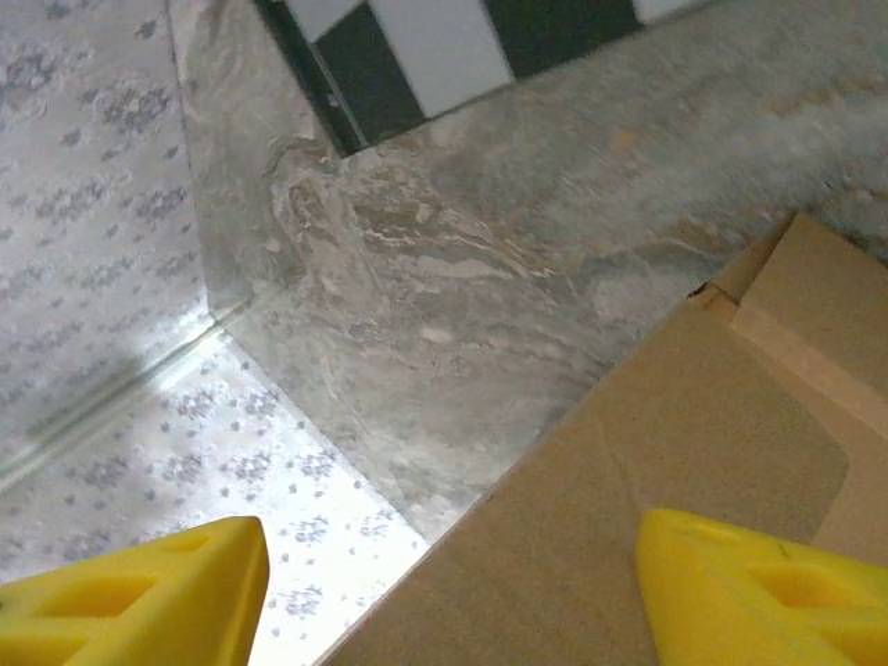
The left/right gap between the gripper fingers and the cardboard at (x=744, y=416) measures 6.6 centimetres to the right.
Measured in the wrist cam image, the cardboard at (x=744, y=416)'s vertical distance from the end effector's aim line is 0.4 centimetres up.
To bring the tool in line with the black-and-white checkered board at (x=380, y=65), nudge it left.
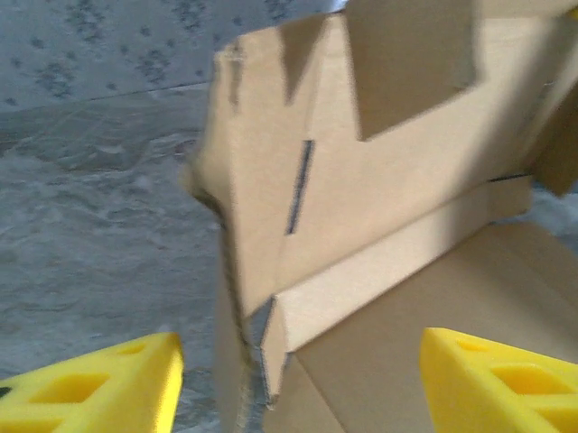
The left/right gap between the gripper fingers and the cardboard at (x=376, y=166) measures 4.5 centimetres to the right.
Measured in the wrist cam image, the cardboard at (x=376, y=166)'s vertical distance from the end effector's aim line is 1.0 centimetres up.
